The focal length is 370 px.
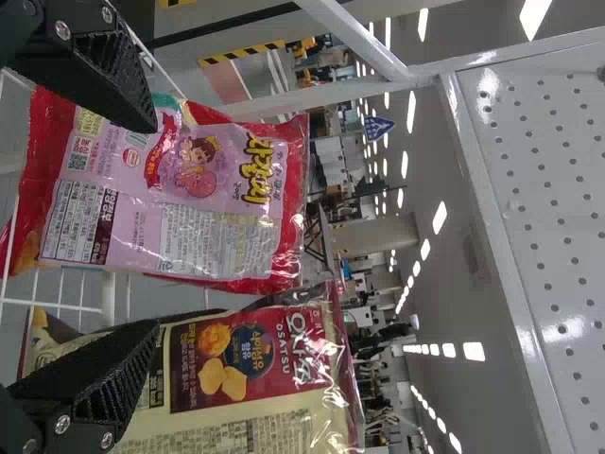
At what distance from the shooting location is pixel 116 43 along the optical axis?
12.2cm

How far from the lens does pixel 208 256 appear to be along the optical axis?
31.0cm

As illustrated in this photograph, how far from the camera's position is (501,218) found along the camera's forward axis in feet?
1.00

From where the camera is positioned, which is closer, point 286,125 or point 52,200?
point 52,200

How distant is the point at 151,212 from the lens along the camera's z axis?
29.1cm

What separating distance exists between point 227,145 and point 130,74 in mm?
200

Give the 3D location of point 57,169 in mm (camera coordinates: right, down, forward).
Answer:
(-177, -39, 263)

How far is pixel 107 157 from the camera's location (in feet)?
0.89

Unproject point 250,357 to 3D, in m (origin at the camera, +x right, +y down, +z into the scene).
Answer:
(-0.040, 0.095, 0.265)

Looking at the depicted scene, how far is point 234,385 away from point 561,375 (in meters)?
0.23

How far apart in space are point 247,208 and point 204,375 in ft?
0.45

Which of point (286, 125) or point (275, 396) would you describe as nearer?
point (275, 396)

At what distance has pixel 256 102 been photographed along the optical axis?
1.240 ft

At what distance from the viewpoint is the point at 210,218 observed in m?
0.31

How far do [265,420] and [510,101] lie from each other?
327mm

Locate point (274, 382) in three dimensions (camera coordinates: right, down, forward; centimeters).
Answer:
(-2.3, 11.2, 26.4)

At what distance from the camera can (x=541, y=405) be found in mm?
262

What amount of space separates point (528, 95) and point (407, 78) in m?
0.10

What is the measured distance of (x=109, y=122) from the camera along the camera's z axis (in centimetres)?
27.8

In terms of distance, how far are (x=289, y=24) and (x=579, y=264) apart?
3.08 meters
